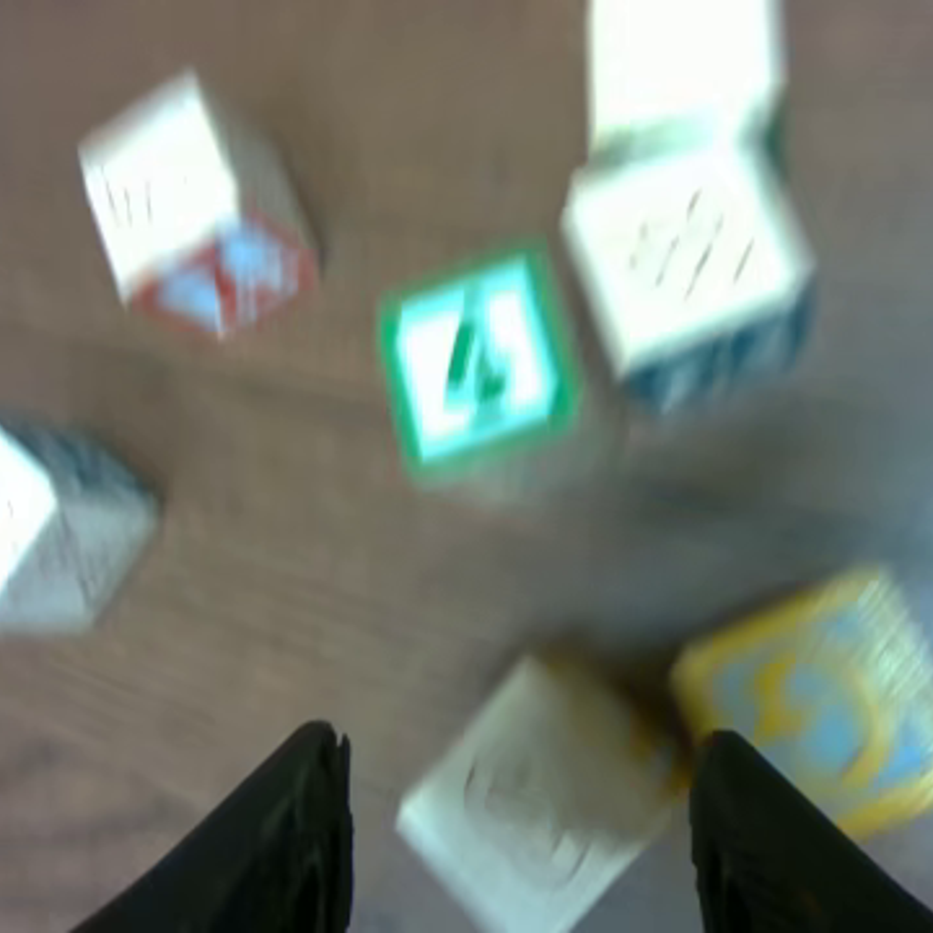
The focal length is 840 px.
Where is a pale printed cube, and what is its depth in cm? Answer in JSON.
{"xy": [682, 229], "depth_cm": 12.5}
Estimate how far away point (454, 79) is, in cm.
17.9
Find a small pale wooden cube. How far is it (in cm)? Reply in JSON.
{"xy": [537, 807], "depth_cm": 11.7}
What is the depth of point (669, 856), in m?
0.140
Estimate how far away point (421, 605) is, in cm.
16.0
